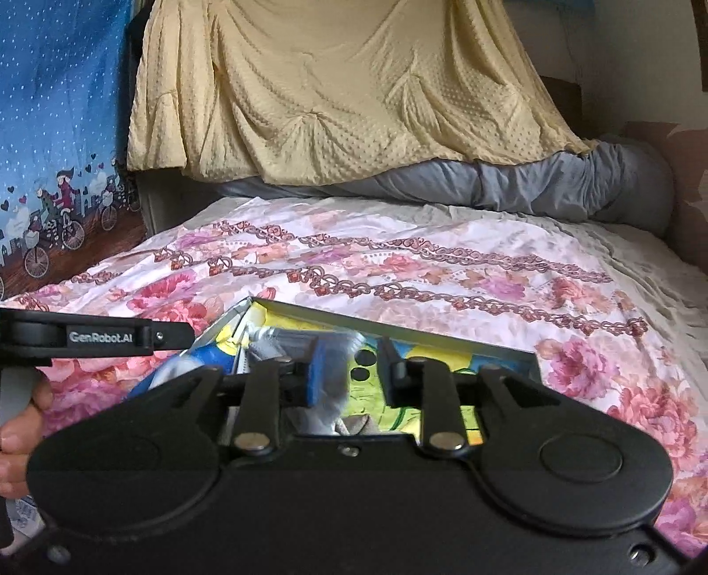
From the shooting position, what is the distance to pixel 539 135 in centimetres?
73.4

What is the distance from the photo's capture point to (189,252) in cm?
62.0

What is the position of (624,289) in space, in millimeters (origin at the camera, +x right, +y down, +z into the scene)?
(530, -5, 499)

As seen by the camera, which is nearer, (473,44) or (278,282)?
(278,282)

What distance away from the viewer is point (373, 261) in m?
0.59

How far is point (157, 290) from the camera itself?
0.47 m

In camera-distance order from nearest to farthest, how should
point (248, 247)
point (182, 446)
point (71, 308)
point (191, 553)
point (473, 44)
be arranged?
point (191, 553) → point (182, 446) → point (71, 308) → point (248, 247) → point (473, 44)

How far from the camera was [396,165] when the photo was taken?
794 millimetres

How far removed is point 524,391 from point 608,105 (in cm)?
162.9

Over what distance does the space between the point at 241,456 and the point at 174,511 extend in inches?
0.74

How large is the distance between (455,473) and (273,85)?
111.8cm

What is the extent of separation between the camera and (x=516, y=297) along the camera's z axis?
487 millimetres

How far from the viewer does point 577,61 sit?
100.6cm

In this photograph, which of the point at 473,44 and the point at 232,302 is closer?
the point at 232,302

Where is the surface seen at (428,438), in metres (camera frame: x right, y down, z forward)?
(0.014, 0.029, 0.060)

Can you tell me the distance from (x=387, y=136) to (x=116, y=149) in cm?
96.2

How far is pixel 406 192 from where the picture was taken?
0.82 m

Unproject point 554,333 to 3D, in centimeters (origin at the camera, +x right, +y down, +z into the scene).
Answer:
(27.1, 5.7, 39.5)

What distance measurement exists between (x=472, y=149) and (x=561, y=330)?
0.55 m

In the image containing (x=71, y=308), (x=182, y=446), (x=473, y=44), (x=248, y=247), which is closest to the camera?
(x=182, y=446)

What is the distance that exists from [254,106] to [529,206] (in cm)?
83.9

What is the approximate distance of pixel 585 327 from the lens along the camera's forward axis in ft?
1.32

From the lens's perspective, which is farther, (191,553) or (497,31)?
(497,31)
